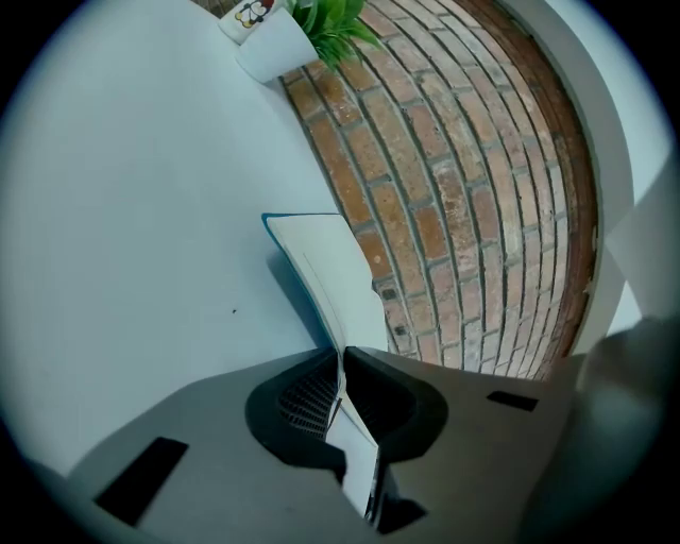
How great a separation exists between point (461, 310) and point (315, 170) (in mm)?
450

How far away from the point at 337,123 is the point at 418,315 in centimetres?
46.3

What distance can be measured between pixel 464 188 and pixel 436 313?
0.283 metres

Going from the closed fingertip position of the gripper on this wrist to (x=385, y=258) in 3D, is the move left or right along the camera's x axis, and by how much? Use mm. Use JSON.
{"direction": "right", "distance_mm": 88}

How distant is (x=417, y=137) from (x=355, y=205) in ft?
0.597

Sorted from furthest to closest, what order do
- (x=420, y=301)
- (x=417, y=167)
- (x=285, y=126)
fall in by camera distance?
(x=420, y=301)
(x=417, y=167)
(x=285, y=126)

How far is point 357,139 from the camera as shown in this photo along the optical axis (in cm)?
26.3

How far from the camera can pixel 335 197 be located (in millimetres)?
312

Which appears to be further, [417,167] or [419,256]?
[419,256]

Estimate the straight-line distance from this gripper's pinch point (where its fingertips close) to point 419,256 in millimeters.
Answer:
269

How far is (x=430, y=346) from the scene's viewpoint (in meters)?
0.382

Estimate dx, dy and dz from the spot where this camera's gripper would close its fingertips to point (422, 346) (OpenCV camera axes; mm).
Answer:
(219, 156, 278)

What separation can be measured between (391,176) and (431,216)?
0.109m

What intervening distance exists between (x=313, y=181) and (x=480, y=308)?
466mm

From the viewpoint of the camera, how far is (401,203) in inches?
11.26

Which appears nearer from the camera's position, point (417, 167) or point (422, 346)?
point (417, 167)

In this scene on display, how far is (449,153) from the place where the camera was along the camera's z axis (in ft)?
0.745

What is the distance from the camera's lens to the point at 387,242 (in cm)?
32.0

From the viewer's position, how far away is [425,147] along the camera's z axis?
23.6 cm

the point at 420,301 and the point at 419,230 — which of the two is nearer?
the point at 419,230

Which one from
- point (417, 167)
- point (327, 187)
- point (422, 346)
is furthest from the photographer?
point (422, 346)

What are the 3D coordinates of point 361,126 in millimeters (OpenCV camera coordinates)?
(43, -284, 252)

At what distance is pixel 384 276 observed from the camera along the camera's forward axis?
346 mm

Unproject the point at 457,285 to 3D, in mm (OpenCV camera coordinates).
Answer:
(262, 32, 310)

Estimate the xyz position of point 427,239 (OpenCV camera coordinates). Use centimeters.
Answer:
(17.7, -6.3, 29.6)

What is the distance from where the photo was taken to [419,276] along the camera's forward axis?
1.072 ft

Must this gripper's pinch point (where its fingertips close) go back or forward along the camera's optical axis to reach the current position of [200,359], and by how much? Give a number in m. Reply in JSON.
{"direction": "back", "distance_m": 0.046}
